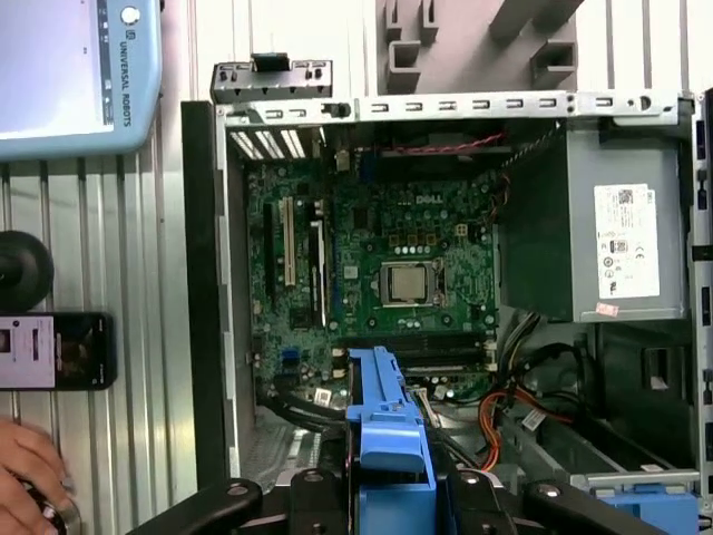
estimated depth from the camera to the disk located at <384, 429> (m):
0.13
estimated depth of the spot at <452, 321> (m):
0.44
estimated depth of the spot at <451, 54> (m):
0.45
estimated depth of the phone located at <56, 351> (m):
0.44
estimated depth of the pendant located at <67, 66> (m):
0.42
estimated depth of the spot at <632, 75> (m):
0.46
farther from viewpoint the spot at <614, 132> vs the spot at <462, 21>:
spot at <462, 21>
